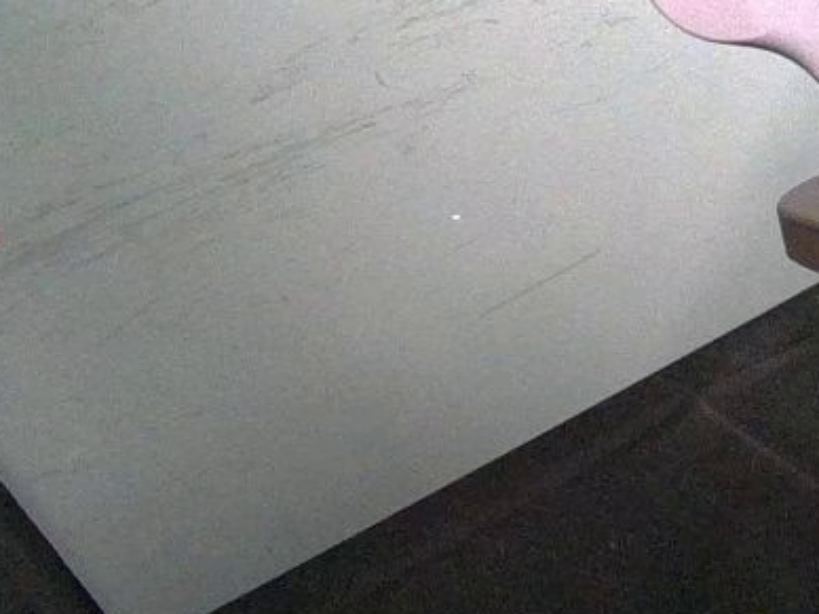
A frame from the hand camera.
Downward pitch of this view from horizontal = 28 deg
